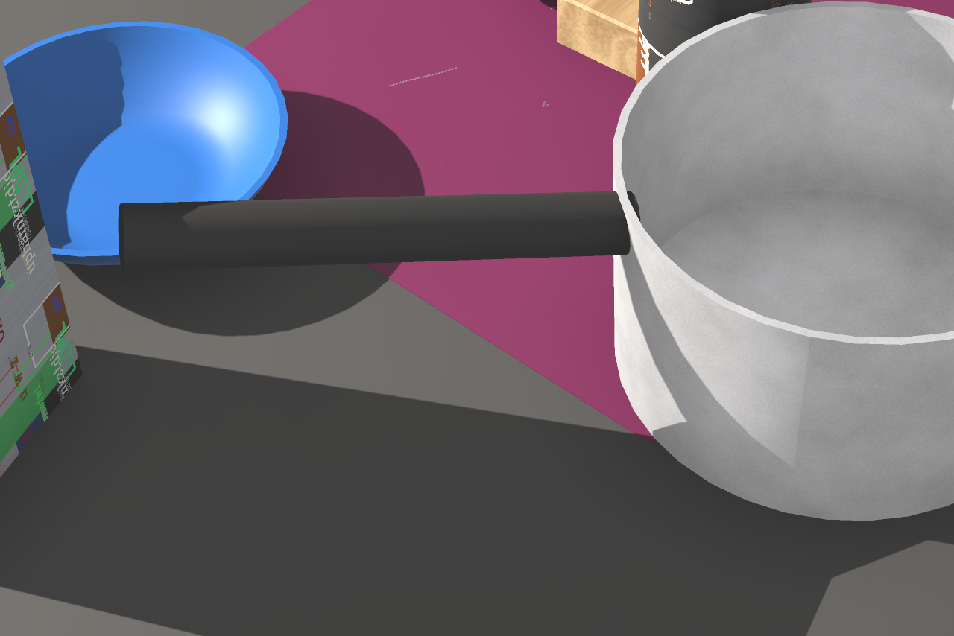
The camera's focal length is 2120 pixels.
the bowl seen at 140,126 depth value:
883 millimeters
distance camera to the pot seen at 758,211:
839 millimeters
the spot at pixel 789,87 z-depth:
807 millimeters
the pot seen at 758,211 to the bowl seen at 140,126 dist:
258 millimeters
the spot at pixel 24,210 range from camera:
723 millimeters
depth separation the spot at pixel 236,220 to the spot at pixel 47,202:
172 millimeters
